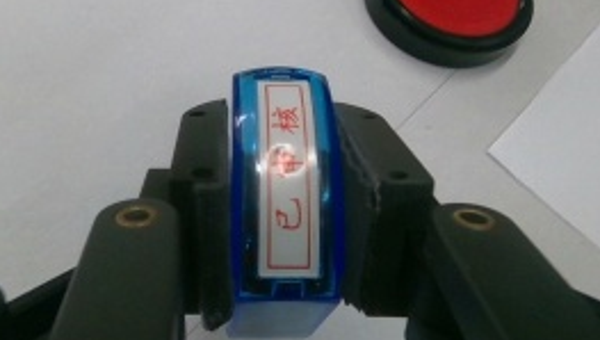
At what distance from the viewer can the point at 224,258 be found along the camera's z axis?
0.289 feet

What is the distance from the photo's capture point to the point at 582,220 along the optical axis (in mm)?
191

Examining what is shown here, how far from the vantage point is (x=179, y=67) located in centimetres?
18.5

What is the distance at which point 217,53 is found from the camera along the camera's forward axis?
0.191m

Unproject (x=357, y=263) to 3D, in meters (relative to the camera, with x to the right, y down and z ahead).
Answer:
(0.011, 0.018, 0.095)

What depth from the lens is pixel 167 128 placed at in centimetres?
17.3

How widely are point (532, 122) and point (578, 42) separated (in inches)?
2.05

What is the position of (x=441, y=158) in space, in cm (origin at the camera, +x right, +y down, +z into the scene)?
(5.2, -0.4, 19.0)

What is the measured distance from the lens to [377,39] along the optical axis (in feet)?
0.687

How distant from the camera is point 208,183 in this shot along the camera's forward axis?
83 mm

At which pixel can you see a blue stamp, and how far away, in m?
[288,204], 0.099 m

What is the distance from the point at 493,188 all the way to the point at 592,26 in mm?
101

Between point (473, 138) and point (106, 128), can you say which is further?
point (473, 138)

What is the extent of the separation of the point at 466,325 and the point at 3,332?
0.060 meters

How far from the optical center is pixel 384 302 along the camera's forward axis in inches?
3.72

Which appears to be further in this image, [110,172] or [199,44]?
[199,44]

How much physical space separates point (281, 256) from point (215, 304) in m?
0.016

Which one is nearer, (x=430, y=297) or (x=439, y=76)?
(x=430, y=297)
